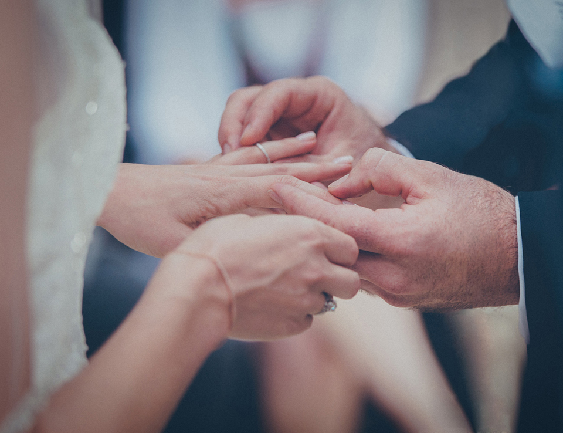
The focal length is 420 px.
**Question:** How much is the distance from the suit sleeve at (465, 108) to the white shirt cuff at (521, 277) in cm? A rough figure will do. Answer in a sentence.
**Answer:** Between the suit sleeve at (465, 108) and the white shirt cuff at (521, 277), the distance is 16 centimetres.

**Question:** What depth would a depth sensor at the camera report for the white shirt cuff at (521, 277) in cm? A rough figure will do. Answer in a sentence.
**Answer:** The white shirt cuff at (521, 277) has a depth from the camera of 22 centimetres.

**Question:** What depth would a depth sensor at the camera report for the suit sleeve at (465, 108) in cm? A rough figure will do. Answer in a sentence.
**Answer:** Seen from the camera, the suit sleeve at (465, 108) lies at a depth of 33 centimetres.

